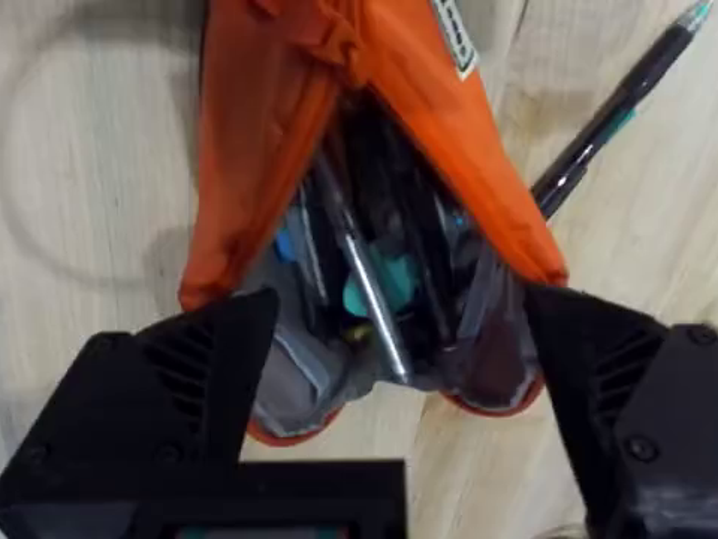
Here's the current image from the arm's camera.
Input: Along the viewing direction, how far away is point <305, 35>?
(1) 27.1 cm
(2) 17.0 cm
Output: (2)
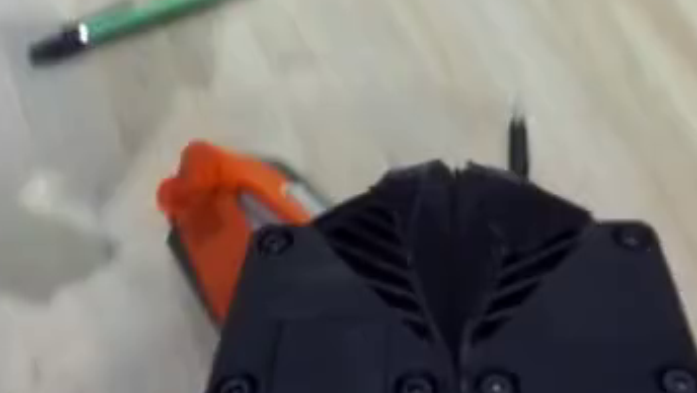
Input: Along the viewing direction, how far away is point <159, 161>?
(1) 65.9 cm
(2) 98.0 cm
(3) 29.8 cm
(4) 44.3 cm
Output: (4)
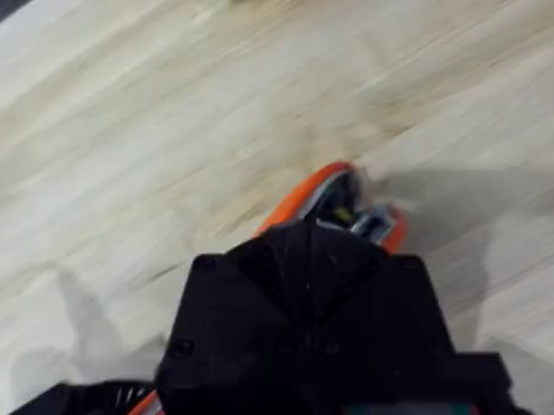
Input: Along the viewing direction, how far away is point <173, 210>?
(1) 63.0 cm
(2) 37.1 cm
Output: (2)
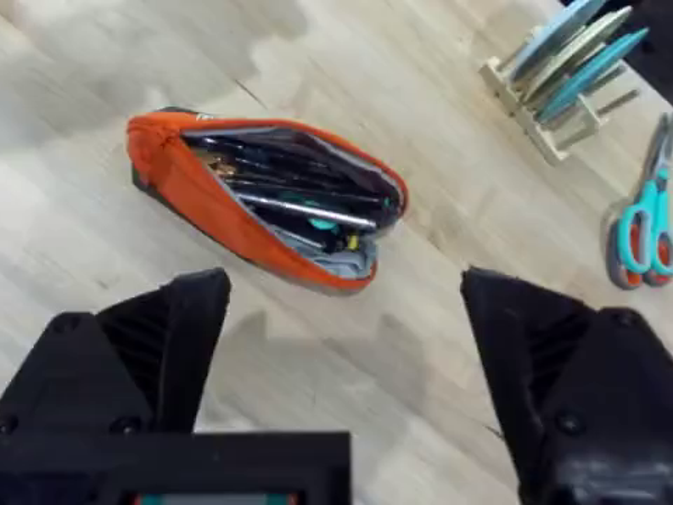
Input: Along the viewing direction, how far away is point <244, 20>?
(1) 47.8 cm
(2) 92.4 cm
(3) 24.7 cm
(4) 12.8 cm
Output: (1)
